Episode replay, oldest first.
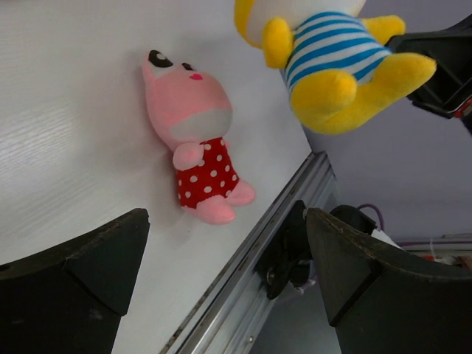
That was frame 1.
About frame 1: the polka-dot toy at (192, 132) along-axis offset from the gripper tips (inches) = 6
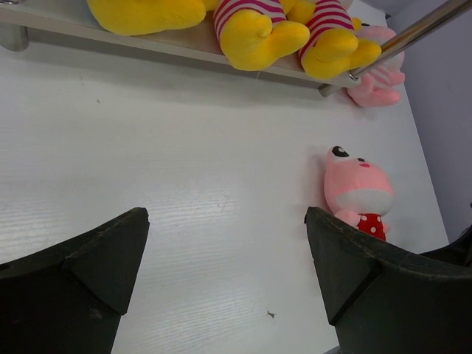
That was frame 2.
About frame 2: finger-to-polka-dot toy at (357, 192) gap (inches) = 12
